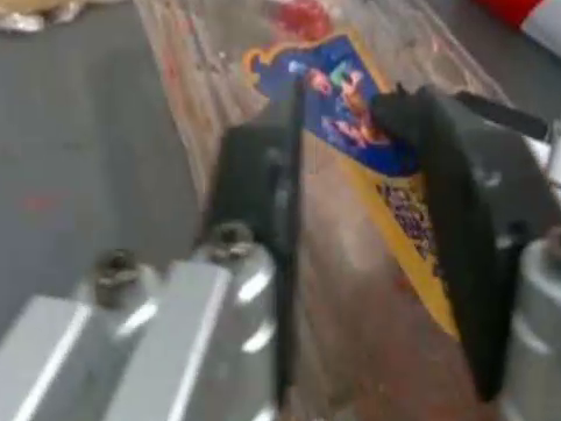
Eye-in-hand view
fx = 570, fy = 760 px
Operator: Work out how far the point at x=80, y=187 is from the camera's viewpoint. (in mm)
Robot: 189 mm
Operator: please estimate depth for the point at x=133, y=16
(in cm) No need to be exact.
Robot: 27 cm
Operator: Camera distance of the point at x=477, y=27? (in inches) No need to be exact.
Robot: 14 in
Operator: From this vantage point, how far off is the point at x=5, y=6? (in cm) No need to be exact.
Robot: 23 cm
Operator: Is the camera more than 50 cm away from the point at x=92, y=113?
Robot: nope
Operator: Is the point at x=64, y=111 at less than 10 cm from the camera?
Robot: nope
